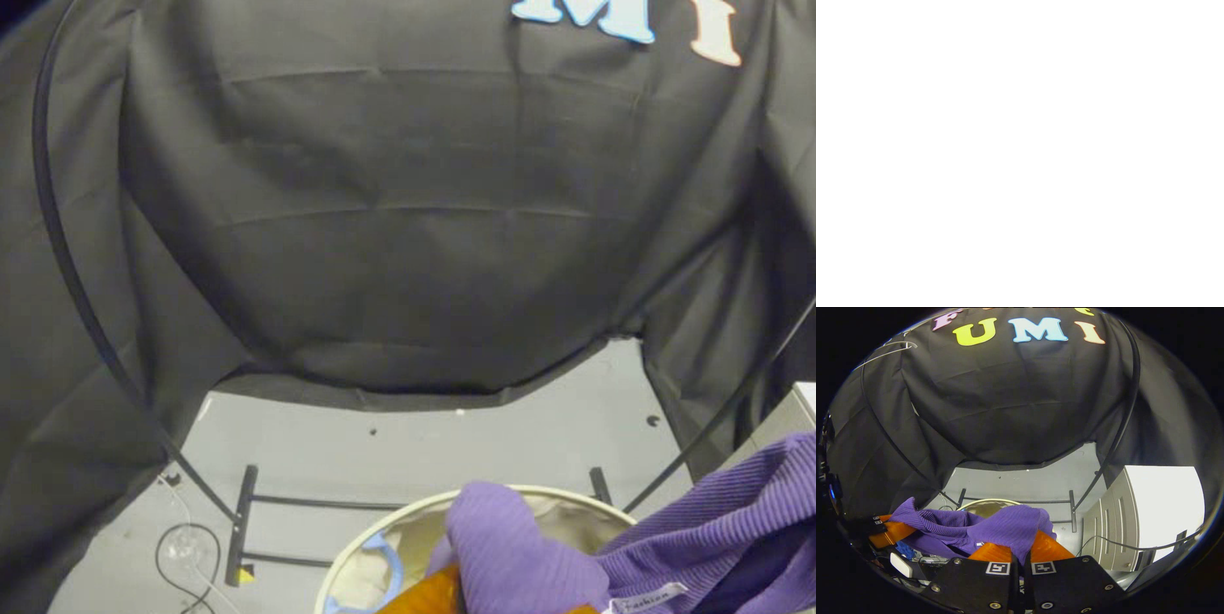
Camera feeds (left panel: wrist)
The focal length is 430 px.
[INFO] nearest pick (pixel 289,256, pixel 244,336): Pixel 289,256
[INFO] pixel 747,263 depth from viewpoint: 95cm
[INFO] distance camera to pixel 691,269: 109cm
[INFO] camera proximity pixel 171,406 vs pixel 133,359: Pixel 133,359
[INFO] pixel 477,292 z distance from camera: 104cm
